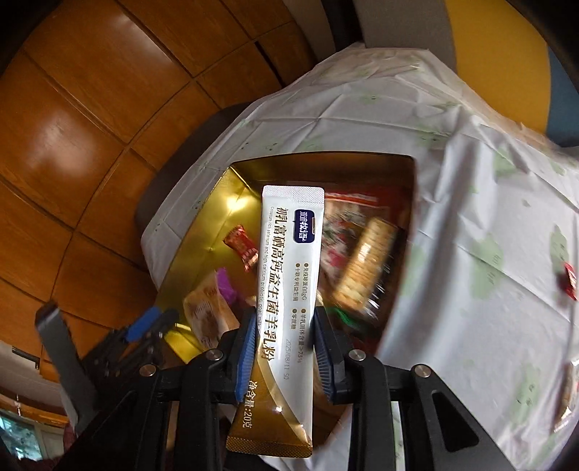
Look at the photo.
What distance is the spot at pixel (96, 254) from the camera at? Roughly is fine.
Somewhere near 26 in.
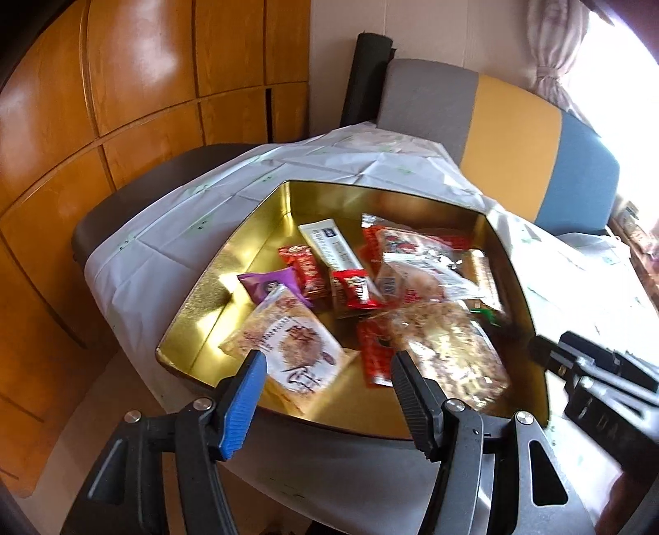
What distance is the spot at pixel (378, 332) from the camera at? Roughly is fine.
Somewhere near 8 in.
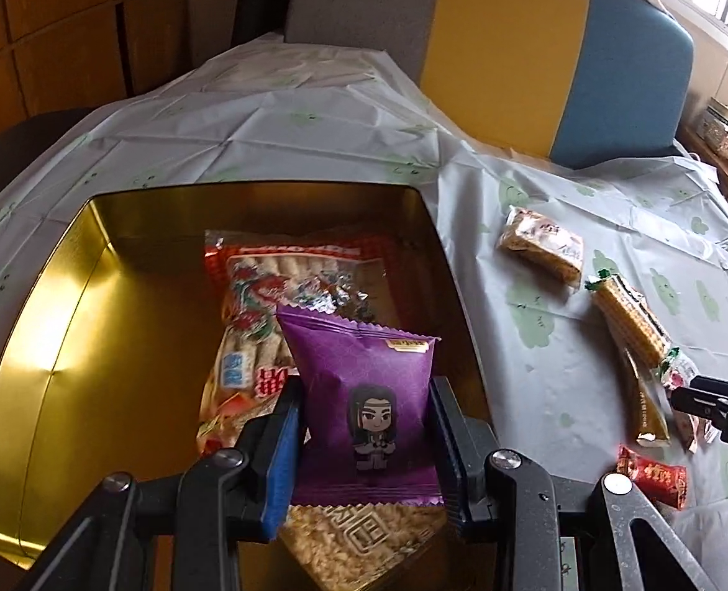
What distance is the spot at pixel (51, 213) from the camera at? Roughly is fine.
Somewhere near 12 in.
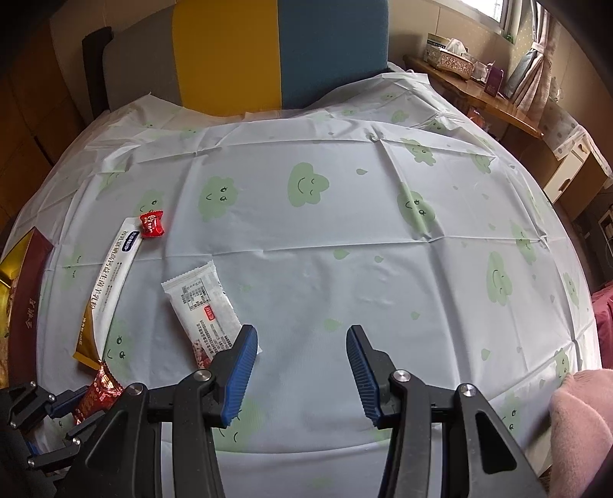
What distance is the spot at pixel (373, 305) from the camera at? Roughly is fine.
Somewhere near 7 in.
